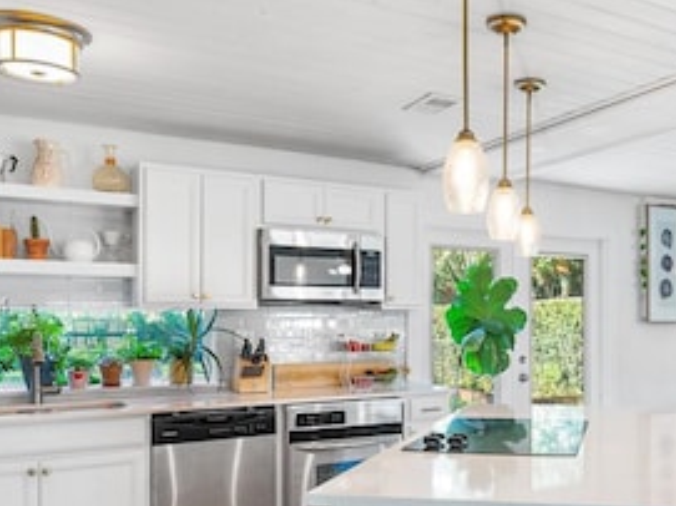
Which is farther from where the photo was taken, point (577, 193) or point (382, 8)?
point (577, 193)

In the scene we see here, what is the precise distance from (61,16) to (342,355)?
2.71m

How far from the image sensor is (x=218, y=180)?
459cm

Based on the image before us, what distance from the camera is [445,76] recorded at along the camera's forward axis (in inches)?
137

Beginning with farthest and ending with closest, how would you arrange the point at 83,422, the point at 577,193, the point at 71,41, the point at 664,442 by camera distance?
the point at 577,193 > the point at 83,422 > the point at 71,41 > the point at 664,442

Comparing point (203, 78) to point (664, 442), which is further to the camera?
point (203, 78)

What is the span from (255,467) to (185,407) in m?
0.48

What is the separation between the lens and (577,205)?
6.02 m

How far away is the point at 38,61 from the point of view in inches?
123

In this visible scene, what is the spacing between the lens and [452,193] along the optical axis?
7.61ft

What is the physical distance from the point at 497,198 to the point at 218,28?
1.19m

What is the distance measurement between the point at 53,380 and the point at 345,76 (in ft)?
7.38

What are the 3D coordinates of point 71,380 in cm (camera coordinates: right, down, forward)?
(-135, 68, 450)

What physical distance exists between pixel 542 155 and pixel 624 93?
1330 millimetres

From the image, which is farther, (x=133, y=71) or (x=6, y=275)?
(x=6, y=275)

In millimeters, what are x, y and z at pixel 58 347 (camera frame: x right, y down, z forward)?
(-1413, 510, 4510)

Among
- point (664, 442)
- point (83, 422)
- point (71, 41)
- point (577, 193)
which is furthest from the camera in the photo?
point (577, 193)

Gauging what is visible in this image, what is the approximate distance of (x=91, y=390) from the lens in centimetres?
453

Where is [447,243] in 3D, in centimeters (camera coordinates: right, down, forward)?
(80, -7, 565)

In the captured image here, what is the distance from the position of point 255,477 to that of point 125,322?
1.14m

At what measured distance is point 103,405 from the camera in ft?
14.1

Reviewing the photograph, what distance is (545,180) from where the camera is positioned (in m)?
5.81

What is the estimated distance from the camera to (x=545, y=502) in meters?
1.70
